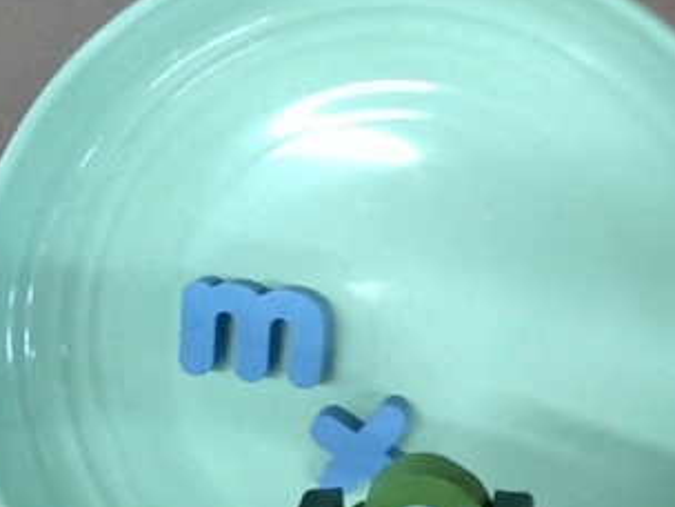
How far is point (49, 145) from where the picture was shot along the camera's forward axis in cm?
20.9

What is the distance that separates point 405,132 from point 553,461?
0.089 metres

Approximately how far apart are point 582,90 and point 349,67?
0.055m

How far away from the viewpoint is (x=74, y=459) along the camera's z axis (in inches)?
9.00

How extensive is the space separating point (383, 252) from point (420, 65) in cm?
4.6

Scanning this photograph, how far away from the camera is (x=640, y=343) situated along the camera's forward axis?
20.1 cm

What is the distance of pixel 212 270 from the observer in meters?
0.224

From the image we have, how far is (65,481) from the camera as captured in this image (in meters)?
0.227

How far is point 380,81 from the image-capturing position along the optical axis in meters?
0.205

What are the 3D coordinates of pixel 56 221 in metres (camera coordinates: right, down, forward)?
(-0.066, -0.008, 0.217)

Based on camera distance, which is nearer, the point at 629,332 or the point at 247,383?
the point at 629,332

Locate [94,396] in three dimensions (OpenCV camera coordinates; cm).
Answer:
(-6.0, 3.6, 22.9)

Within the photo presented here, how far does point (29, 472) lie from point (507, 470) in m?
0.117

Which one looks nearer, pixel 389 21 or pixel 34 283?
pixel 389 21

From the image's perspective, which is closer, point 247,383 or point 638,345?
point 638,345

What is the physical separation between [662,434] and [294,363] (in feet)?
0.302

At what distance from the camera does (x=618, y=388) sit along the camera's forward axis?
204 millimetres

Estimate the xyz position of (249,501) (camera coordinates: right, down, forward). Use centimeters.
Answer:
(-2.2, 6.5, 23.1)

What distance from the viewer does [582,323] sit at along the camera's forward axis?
0.671ft

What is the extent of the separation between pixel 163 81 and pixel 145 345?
6.7 cm

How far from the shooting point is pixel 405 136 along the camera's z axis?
0.208 meters
